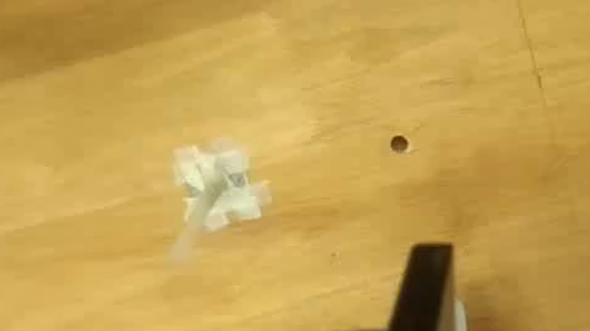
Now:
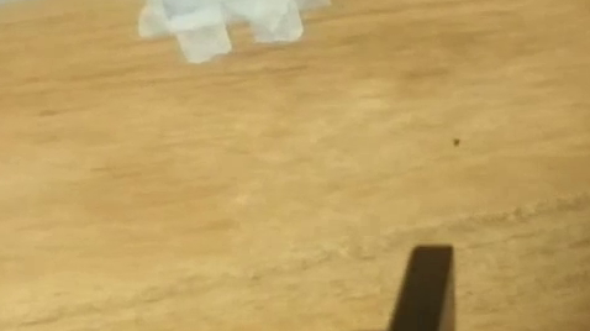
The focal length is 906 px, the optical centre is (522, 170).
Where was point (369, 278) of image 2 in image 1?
[299, 317]
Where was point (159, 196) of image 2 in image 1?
[197, 289]
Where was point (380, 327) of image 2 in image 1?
out of view
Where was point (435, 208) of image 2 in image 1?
[326, 284]
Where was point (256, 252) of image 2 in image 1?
[245, 310]
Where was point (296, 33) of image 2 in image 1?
[258, 215]
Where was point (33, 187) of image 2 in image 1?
[135, 290]
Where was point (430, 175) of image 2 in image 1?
[322, 270]
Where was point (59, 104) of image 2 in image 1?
[147, 252]
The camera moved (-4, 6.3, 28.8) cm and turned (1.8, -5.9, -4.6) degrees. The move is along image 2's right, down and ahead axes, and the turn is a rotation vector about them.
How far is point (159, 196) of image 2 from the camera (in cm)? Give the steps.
In image 1: (197, 289)
Lens distortion: small
With the camera's turn undone = (197, 289) rotated by (-1.8, 5.9, 4.6) degrees = (288, 292)
Shift in x = 288 - 159 = 129 px
Pixels from centre = 288 - 522 = -234 px
Depth = (focal length * move right - pixels from centre * move ahead) / shift = (906 * (-4) - (-234) * 28.8) / 129 = (-3624 - (-6739.2)) / 129 = 3115.2 / 129 = 24.1 cm
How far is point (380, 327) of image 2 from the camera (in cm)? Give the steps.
In image 1: out of view, so can't triangulate
Depth by eye: about 23.9 cm
